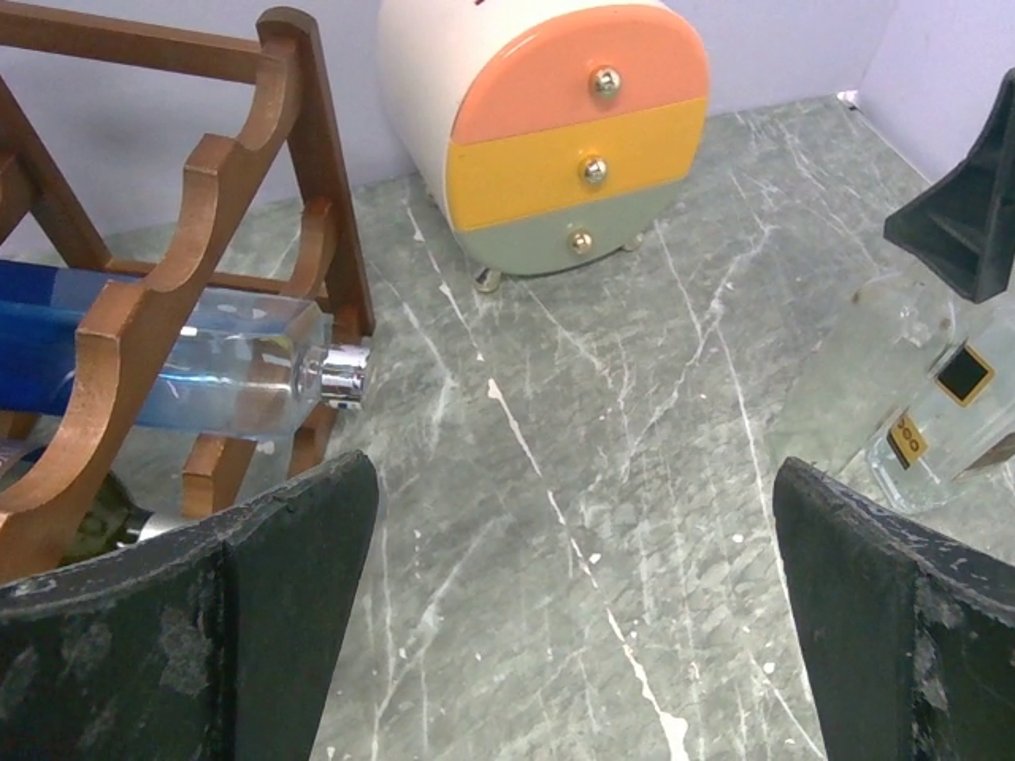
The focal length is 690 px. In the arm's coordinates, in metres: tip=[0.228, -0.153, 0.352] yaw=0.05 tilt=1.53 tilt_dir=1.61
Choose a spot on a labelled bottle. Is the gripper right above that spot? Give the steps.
Labelled bottle: at (254, 365)
Spot straight below the gripper: (501, 740)
Error right in the image ≈ -0.142 m
Error up in the image ≈ 0.130 m
Image right, in the arm's axes = (cos(yaw), sin(yaw)) = (cos(0.05), sin(0.05)) = (0.999, 0.050)
Image up, in the arm's axes = (-sin(yaw), cos(yaw)) = (-0.050, 0.999)
Move = error right × image right + error up × image up = -0.142 × (0.999, 0.050) + 0.130 × (-0.050, 0.999) = (-0.148, 0.123) m
New position = tip + move = (0.228, -0.153) + (-0.148, 0.123) = (0.080, -0.030) m
Distance to move = √((-0.148)² + 0.123²) = 0.192 m
Lined up (within 0.02 m)? 0.192 ≥ 0.02, so no
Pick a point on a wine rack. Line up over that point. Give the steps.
Wine rack: at (2, 539)
Spot straight below the gripper: (501, 740)
Error right in the image ≈ -0.165 m
Error up in the image ≈ 0.009 m
Image right, in the arm's axes = (cos(yaw), sin(yaw)) = (cos(0.05), sin(0.05)) = (0.999, 0.050)
Image up, in the arm's axes = (-sin(yaw), cos(yaw)) = (-0.050, 0.999)
Move = error right × image right + error up × image up = -0.165 × (0.999, 0.050) + 0.009 × (-0.050, 0.999) = (-0.165, 0.001) m
New position = tip + move = (0.228, -0.153) + (-0.165, 0.001) = (0.063, -0.152) m
Distance to move = √((-0.165)² + 0.001²) = 0.165 m
Lined up before moving (within 0.02 m)? 0.165 ≥ 0.02, so no
